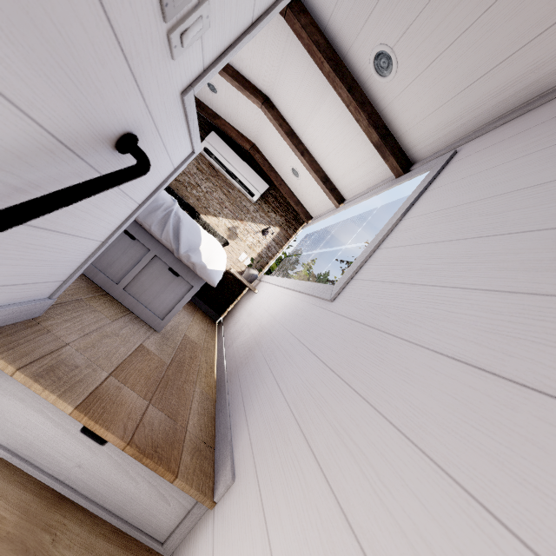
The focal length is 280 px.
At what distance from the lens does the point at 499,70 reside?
1.33m

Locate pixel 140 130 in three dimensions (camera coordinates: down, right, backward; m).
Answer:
(-0.43, -0.40, -0.81)

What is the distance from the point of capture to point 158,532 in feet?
3.33

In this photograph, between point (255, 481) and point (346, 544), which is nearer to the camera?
point (346, 544)

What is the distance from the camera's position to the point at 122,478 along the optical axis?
3.22 ft

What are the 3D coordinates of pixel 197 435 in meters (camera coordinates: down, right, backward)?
(0.74, -0.38, -1.30)

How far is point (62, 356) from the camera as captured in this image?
1.08m

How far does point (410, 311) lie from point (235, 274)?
108 inches

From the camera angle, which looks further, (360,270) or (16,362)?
(360,270)

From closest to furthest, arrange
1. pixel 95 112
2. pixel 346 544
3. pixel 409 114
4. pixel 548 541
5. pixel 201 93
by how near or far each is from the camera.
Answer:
pixel 548 541 → pixel 346 544 → pixel 95 112 → pixel 409 114 → pixel 201 93

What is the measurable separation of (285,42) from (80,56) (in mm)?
2368

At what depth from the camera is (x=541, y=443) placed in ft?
1.48

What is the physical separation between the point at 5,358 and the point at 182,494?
761 millimetres

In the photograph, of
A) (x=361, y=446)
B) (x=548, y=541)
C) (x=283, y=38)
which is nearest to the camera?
(x=548, y=541)

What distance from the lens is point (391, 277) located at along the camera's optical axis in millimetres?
1198

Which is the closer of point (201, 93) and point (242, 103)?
point (242, 103)

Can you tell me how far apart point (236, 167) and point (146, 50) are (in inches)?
147

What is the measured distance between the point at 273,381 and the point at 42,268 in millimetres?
1041

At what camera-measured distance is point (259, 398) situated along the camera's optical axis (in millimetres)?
1364

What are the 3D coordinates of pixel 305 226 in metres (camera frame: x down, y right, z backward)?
(-0.80, 0.42, -4.31)

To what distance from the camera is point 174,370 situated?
1710 millimetres

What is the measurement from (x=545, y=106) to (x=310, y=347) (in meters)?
1.48

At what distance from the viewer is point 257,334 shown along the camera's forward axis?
2.19 meters
